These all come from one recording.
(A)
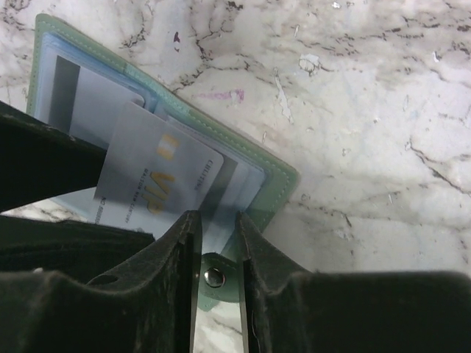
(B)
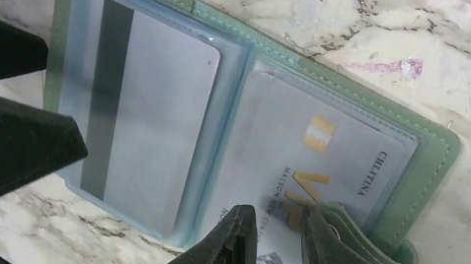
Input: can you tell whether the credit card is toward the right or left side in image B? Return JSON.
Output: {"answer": "right"}
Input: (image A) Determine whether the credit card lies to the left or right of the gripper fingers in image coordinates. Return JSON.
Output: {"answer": "left"}
